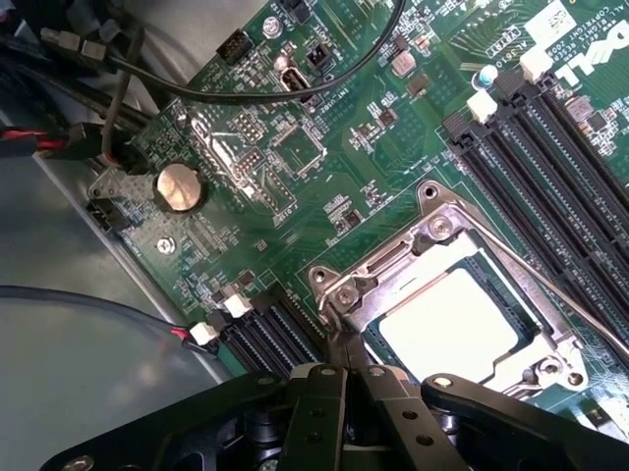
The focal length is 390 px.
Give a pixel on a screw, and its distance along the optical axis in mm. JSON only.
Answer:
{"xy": [347, 292], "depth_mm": 157}

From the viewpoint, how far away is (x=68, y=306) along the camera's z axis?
0.14 meters

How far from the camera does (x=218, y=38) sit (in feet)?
0.55

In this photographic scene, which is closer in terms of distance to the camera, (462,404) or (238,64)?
(462,404)

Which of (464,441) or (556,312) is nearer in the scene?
(464,441)

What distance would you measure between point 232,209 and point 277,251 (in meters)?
0.03

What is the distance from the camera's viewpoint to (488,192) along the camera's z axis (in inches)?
5.60

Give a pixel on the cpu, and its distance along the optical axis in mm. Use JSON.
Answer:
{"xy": [455, 319], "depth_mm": 149}

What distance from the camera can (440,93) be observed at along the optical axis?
0.469 ft

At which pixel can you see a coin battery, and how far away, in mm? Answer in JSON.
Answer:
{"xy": [179, 186], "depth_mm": 162}

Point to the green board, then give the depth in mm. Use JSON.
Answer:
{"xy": [345, 168], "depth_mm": 154}

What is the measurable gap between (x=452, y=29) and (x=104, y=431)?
179 millimetres

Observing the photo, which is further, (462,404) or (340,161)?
(340,161)

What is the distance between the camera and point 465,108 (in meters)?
0.14

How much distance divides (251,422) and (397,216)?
0.09 meters

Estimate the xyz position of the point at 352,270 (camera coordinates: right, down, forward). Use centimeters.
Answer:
(1.6, 1.2, 15.7)

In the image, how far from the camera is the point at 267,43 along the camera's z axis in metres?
0.15

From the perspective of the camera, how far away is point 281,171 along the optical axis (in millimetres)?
159

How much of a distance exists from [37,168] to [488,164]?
0.18 metres

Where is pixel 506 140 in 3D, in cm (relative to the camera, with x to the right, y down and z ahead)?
(6.9, -3.6, 13.8)

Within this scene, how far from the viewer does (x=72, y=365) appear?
123mm
